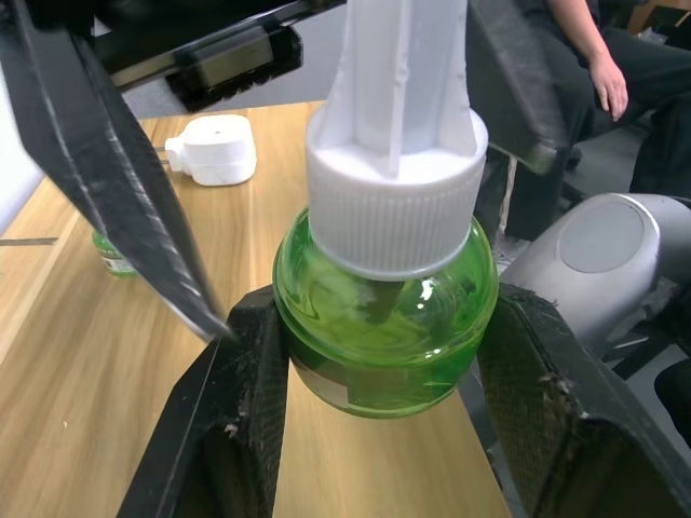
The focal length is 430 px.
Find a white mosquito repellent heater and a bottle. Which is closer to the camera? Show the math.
White mosquito repellent heater: pixel (212, 150), depth ≈ 35.8 cm
Bottle: pixel (383, 313), depth ≈ 6.7 cm
Comparison: 6.7 < 35.8
Answer: bottle
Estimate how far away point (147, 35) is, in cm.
9.9
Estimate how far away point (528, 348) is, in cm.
6.7
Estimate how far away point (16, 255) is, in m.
0.317
